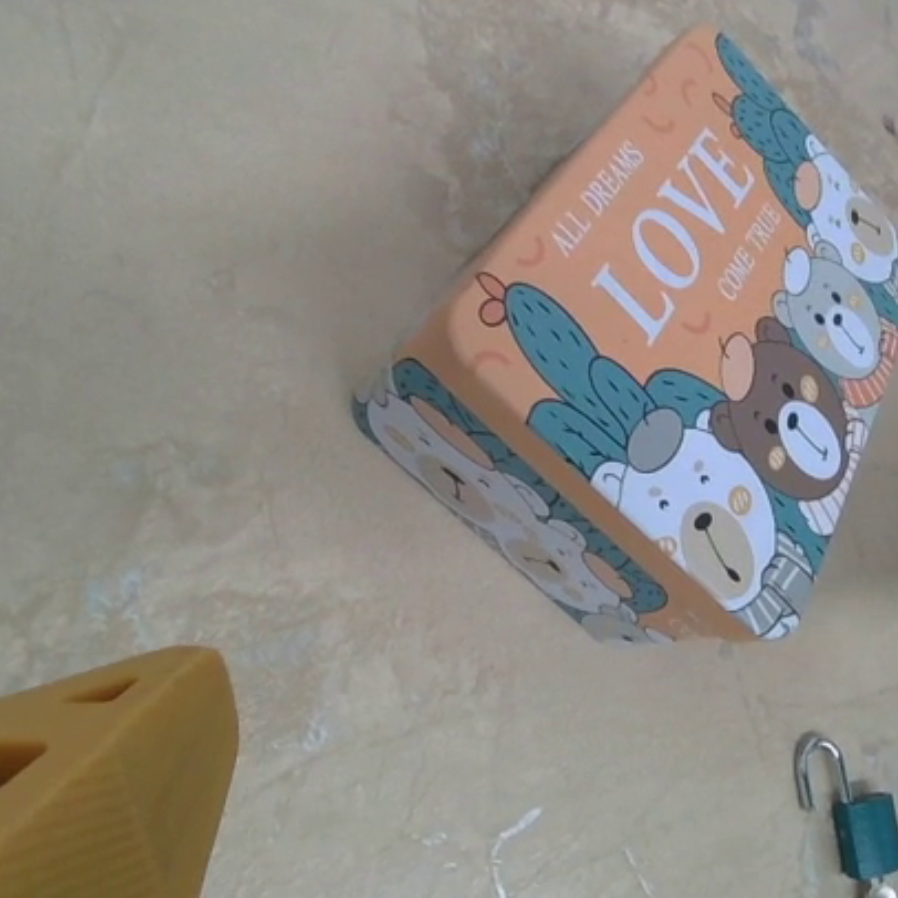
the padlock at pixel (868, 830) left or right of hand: right
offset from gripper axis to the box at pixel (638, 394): 2.0 centimeters right, 3.7 centimeters down
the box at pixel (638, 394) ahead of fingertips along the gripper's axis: 13.4 centimeters
